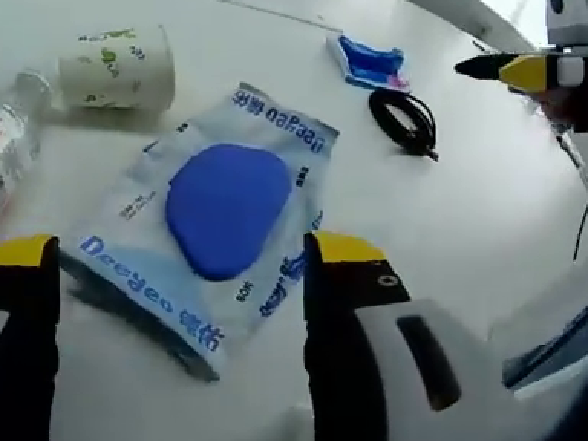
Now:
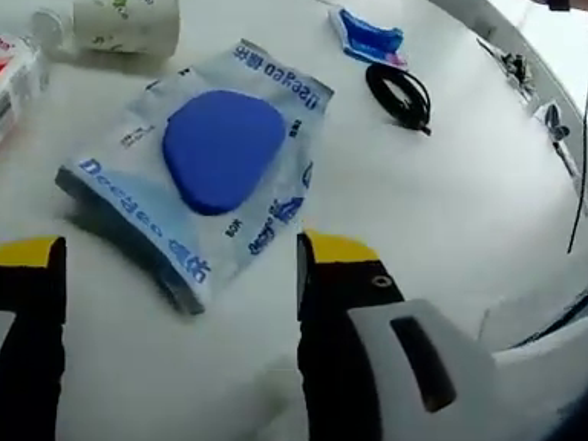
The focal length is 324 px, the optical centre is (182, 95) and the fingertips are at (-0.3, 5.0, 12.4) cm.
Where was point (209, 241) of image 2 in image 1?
[220, 307]
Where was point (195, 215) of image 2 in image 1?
[204, 282]
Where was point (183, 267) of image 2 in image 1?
[195, 338]
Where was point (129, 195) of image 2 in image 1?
[135, 271]
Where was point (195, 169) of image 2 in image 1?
[201, 234]
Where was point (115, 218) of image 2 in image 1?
[123, 298]
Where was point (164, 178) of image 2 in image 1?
[170, 247]
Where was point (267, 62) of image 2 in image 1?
[268, 106]
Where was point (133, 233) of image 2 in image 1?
[143, 311]
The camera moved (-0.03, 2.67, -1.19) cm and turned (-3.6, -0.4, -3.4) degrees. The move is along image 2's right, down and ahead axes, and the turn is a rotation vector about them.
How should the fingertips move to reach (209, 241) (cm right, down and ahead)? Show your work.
Match in image 1: (220, 307)
Lens distortion: too large to triangulate
Depth by eye ~ 16.6 cm
Right of the camera ~ 1.4 cm
Down from the camera ~ 8.0 cm
Offset = (right, down, depth) - fingertips = (1.4, 8.0, 16.6) - (-0.3, 5.0, 12.4) = (1.7, 3.0, 4.2) cm
Would the fingertips close on that exact spot? no
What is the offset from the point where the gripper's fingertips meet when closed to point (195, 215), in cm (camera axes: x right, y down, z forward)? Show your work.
Match in image 1: (204, 282)
Lens distortion: too large to triangulate
Depth by eye ~ 17.9 cm
Right of the camera ~ 0.7 cm
Down from the camera ~ 6.9 cm
Offset = (right, down, depth) - fingertips = (0.7, 6.9, 17.9) - (-0.3, 5.0, 12.4) = (1.0, 1.9, 5.5) cm
Would the fingertips close on that exact spot? no
